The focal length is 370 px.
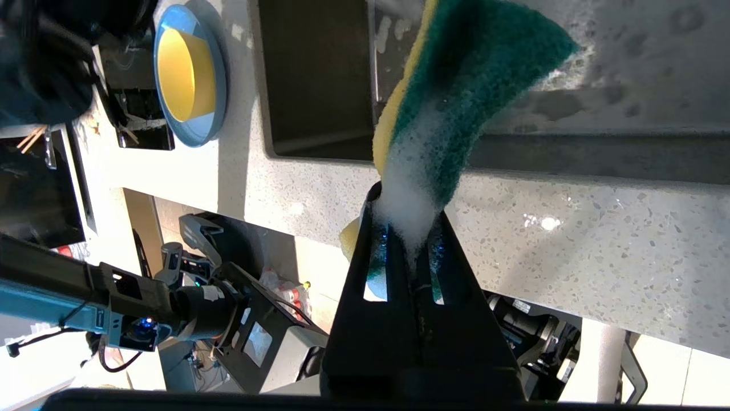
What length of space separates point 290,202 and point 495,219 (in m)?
0.27

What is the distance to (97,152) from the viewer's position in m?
1.02

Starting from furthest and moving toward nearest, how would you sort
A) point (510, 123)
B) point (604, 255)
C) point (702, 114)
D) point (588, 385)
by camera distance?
point (588, 385)
point (510, 123)
point (702, 114)
point (604, 255)

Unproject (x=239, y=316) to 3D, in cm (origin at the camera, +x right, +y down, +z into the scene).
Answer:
(-21.4, 18.7, 62.6)

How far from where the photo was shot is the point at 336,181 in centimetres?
41.3

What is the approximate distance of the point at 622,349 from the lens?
844 mm

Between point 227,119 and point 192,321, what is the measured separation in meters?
0.32

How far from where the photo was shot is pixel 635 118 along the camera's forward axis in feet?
1.22

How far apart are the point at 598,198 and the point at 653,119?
191mm

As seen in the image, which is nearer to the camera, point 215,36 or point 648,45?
point 648,45

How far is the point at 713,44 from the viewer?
1.034ft

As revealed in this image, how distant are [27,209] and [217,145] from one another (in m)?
0.95

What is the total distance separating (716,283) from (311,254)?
175.9 centimetres

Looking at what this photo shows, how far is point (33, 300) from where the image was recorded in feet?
1.34

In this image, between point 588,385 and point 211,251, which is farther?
point 211,251

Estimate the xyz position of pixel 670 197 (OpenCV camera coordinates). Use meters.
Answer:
(0.188, -0.006, 0.222)

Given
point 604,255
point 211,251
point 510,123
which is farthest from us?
point 211,251

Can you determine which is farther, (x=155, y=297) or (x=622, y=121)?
(x=155, y=297)

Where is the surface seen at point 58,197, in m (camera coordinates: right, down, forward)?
(-0.961, -0.029, 1.143)

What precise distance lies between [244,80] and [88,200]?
41.18 inches

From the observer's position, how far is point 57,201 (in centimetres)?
114.6

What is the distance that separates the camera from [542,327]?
38.26 inches

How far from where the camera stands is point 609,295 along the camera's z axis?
10.11 inches
